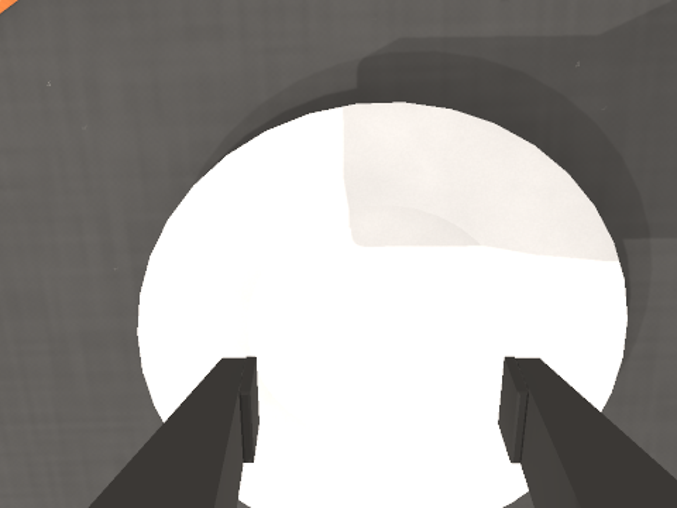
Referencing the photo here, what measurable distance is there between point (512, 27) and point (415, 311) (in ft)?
0.313

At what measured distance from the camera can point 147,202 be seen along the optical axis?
258mm

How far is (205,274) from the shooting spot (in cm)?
25.6

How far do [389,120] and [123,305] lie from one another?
0.111 meters

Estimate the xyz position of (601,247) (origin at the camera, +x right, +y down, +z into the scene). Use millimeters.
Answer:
(82, -2, 252)

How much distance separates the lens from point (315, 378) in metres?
0.279

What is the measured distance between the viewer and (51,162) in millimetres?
253

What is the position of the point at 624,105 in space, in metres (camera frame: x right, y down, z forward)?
(0.088, -0.046, 0.249)

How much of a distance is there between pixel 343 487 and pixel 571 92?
0.156 metres

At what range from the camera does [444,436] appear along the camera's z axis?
28.7cm

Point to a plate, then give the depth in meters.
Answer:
[382, 301], 0.268 meters

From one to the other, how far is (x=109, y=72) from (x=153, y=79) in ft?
0.044

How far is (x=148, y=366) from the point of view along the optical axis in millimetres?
264

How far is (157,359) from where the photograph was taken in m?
0.264

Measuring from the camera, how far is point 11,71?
242 mm
